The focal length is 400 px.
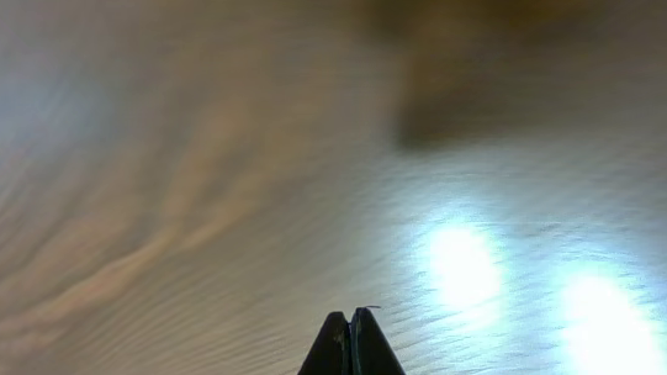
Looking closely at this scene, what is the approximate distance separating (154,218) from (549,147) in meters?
0.167

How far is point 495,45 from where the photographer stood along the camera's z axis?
10.8 cm

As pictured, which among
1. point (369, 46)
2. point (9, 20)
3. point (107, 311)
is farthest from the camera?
point (107, 311)

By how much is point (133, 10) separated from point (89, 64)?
1.43 inches

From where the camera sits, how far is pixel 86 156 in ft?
0.627

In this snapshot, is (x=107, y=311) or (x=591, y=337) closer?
(x=591, y=337)

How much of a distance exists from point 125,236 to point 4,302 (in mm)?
162

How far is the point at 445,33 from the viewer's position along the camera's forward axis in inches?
4.38

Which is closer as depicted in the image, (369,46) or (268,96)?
(369,46)

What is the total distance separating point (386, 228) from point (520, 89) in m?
0.063

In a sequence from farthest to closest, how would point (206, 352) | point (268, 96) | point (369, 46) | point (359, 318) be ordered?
point (206, 352) > point (268, 96) > point (369, 46) > point (359, 318)

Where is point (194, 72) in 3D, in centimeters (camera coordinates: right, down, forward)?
(-5.1, -4.2, 14.9)

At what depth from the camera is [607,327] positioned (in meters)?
0.125

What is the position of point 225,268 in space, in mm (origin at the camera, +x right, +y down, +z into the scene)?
(-49, 37, 184)

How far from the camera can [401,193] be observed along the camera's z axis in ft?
0.443

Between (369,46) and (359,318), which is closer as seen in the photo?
(359,318)

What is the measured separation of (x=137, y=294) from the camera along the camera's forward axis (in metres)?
0.219

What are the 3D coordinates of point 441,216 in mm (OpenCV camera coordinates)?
(36, 10, 133)

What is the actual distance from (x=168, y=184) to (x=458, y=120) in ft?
0.411

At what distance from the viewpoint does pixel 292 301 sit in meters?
0.175

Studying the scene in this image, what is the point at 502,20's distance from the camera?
0.105 m

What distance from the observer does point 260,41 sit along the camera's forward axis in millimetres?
134

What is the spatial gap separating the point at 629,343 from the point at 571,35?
0.324 ft
